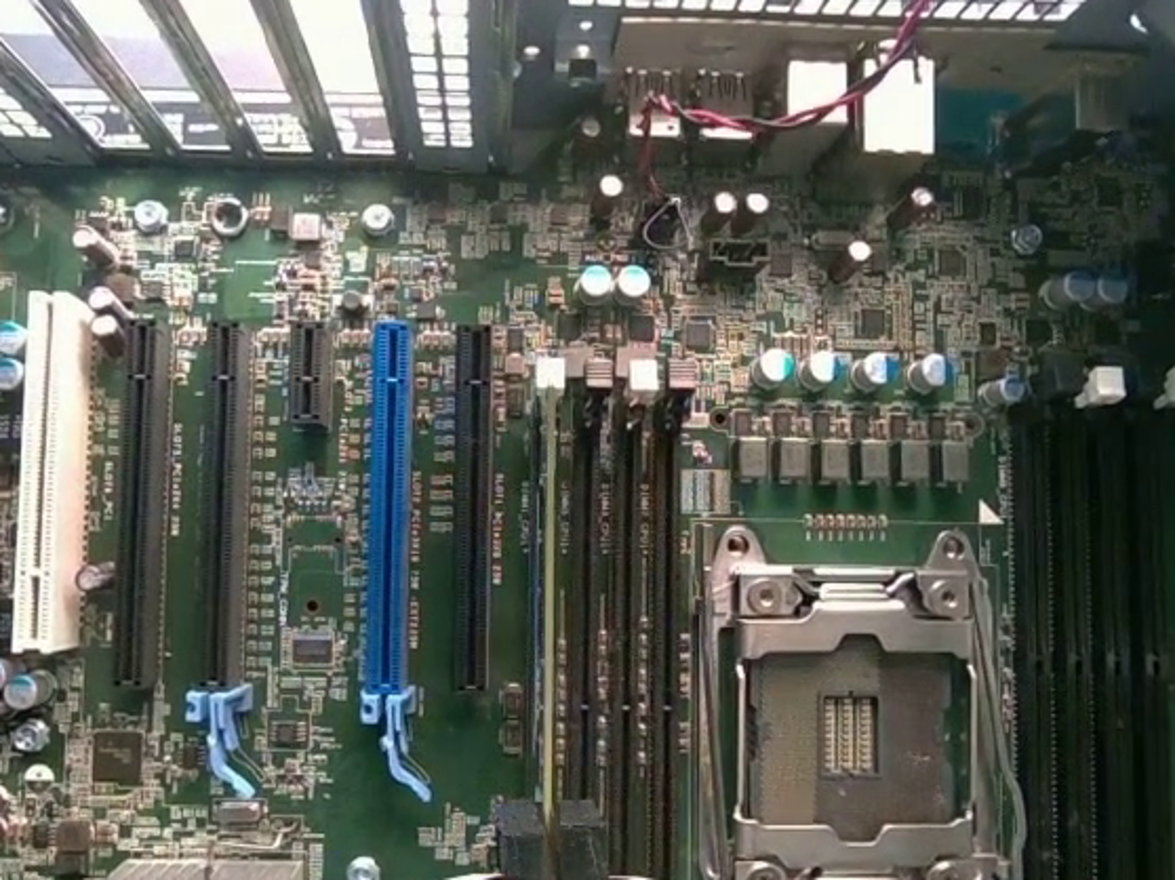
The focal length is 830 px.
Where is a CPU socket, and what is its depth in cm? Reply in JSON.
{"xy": [851, 718], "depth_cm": 20.8}
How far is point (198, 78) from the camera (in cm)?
17.6
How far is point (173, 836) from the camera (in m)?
0.20
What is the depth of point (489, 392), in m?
0.21
